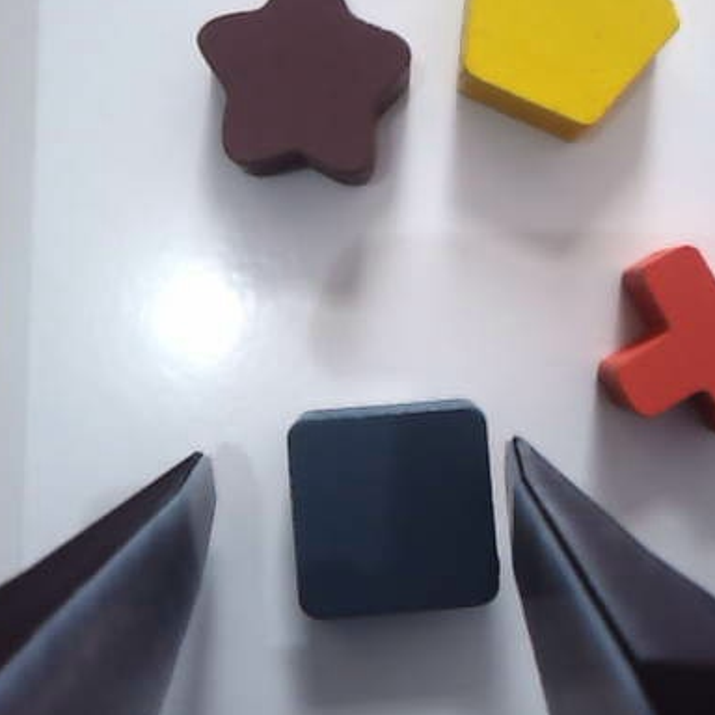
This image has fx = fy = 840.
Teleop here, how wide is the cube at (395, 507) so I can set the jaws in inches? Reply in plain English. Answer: The physical width of the cube at (395, 507) comes out to 1.3 inches.
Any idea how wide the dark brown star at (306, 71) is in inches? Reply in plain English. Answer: The breadth of the dark brown star at (306, 71) is about 1.3 inches.
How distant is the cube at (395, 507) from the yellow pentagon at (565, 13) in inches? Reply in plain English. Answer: The distance from the yellow pentagon at (565, 13) to the cube at (395, 507) is 3.4 inches.
